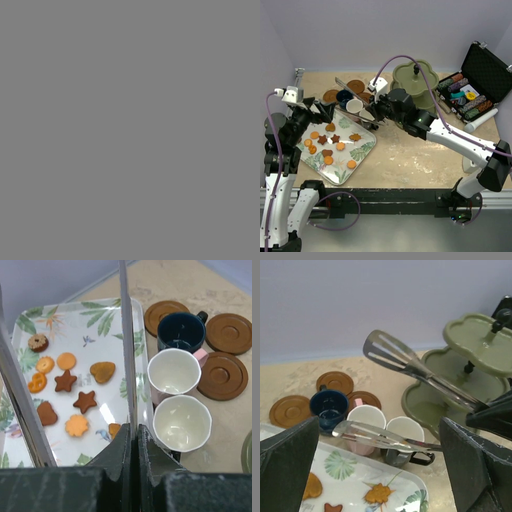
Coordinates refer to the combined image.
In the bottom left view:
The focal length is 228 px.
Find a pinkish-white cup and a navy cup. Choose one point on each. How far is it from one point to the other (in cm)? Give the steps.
Pinkish-white cup: pixel (173, 372), depth: about 38.1 cm
Navy cup: pixel (181, 332), depth: about 46.1 cm
Difference across the image: about 9.7 cm
Depth difference = 46.1 - 38.1 = 8.0 cm
Straight-line distance = sqrt(difference across the image^2 + depth difference^2) = sqrt(9.7^2 + 8.0^2) = 12.6 cm
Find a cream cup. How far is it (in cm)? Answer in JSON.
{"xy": [182, 423], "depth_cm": 34.6}
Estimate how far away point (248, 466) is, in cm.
38.2
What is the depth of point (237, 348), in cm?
47.7
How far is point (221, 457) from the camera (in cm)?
40.5
